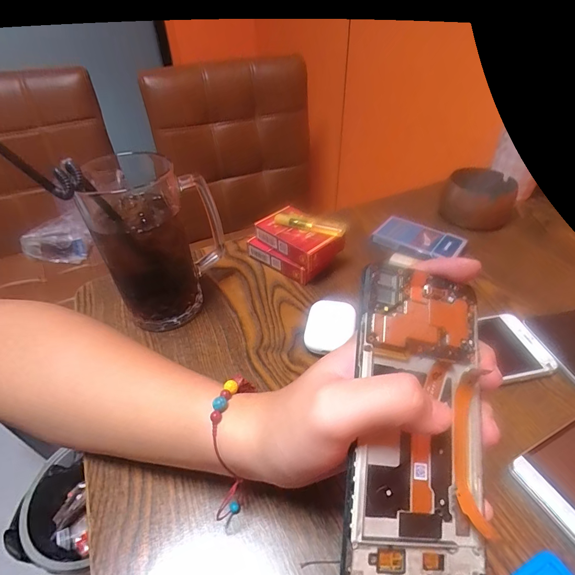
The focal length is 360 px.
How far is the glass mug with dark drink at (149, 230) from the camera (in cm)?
33.1
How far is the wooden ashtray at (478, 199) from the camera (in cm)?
47.3
